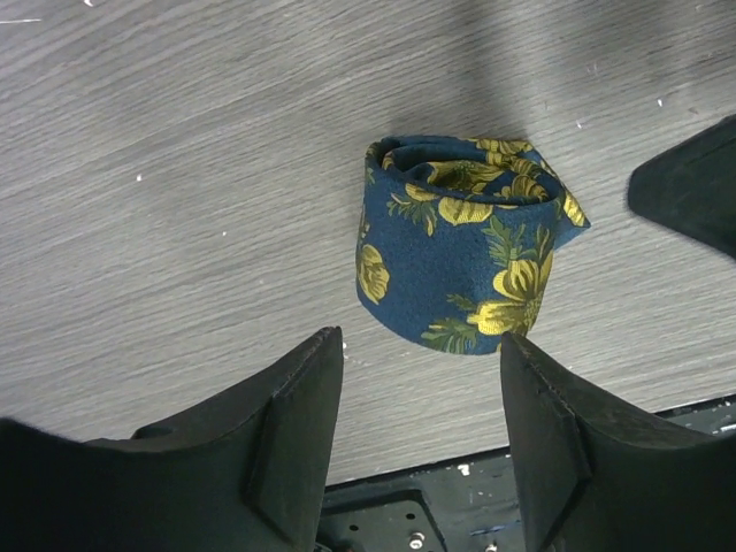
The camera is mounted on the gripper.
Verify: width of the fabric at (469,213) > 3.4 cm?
yes

